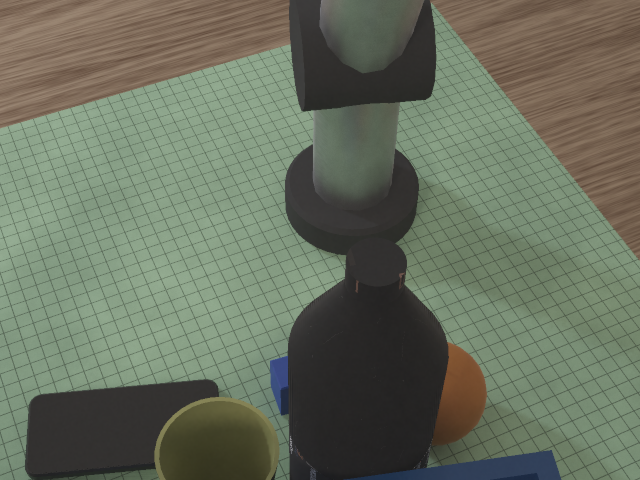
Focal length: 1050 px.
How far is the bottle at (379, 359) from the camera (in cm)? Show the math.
Actual size: about 8.6 cm
Edges: (288, 359), (448, 359)
Size in pixels = 448 - 288 = 160 px
Distance = focal length * actual size / size in pixels = 1050 * 8.6 / 160 = 56.4 cm
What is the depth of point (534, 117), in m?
2.054
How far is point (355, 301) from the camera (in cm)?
52.0
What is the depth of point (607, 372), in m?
0.839
